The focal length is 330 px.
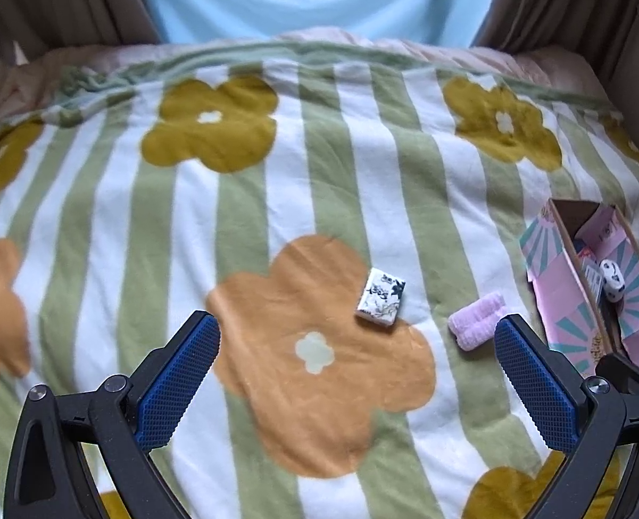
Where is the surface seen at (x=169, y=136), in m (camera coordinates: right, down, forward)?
(-0.261, -0.199, 0.490)

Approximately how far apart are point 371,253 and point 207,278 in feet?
0.714

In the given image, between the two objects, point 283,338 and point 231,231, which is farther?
point 231,231

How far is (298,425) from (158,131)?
1.676 feet

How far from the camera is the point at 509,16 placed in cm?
61.7

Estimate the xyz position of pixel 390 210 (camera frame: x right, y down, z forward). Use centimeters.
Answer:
(10.2, -7.1, 46.6)

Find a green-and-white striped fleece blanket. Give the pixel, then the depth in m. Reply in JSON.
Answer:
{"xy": [337, 174], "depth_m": 0.479}

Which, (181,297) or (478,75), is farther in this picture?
(478,75)

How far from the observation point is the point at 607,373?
10.5 centimetres

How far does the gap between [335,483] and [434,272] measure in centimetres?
29.9

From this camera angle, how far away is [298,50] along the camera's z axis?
0.591 meters

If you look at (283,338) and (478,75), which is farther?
(478,75)

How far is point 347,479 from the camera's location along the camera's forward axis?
0.298 meters

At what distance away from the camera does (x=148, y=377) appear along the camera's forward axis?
0.080 meters

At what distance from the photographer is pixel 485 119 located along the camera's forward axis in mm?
537

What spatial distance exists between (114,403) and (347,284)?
364 mm

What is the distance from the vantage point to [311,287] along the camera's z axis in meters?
0.416

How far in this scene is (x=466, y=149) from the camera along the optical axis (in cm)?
48.3
